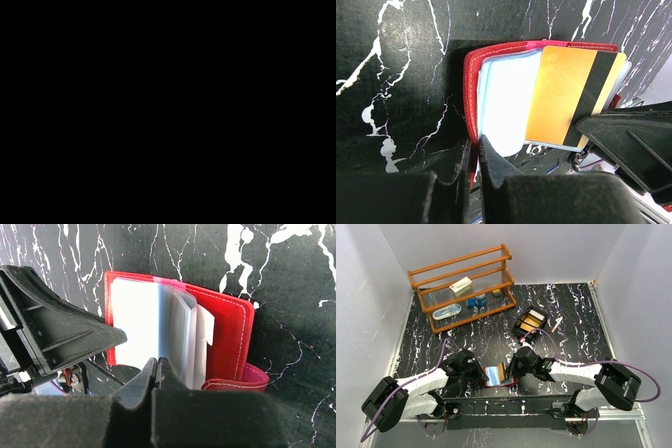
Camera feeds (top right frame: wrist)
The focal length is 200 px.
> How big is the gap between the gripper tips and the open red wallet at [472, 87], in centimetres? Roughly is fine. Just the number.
5
